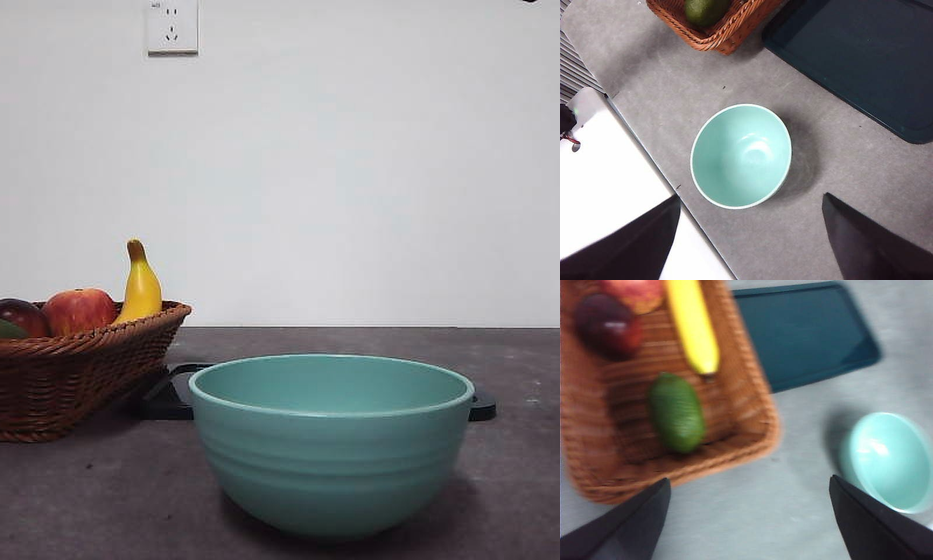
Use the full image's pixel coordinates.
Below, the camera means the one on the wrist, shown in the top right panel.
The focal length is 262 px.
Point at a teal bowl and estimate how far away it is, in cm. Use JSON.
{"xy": [741, 155], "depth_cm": 35.2}
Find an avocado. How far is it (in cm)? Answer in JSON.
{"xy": [705, 10], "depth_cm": 41.4}
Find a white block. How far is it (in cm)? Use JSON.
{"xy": [612, 169], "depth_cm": 42.0}
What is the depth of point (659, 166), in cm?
39.3
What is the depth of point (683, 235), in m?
0.344
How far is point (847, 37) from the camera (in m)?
0.353
